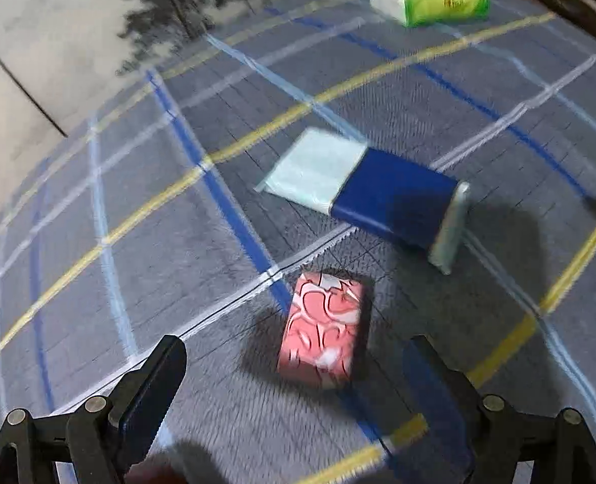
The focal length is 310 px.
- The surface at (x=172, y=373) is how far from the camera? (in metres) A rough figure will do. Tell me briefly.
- 0.09 meters.
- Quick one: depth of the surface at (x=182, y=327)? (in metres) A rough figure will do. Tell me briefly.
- About 0.17 meters.
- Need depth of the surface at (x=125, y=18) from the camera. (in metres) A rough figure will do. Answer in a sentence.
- I'd estimate 0.60 meters.
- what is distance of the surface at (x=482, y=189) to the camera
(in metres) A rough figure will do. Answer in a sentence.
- I'd say 0.17 meters.
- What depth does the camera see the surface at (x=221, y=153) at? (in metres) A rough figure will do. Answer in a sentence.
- It's roughly 0.23 meters from the lens.
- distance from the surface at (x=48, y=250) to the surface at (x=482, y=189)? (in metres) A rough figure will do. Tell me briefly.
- Around 0.38 meters.
